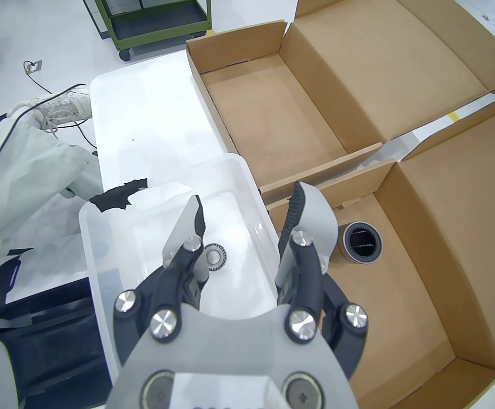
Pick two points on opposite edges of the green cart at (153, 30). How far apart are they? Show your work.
Real span ≈ 59.8 cm
Endpoints: (108, 30), (206, 30)
Span in the image = 206 - 108 = 98 px
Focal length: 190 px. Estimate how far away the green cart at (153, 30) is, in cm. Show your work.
Depth = focal length · real span / span in the image = 190 · 59.8 / 98 = 115.9 cm
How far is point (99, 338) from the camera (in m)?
0.504
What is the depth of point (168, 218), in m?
0.289
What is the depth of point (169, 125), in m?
0.347
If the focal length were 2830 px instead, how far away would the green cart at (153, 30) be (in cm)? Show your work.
Depth = focal length · real span / span in the image = 2830 · 59.8 / 98 = 1726.9 cm
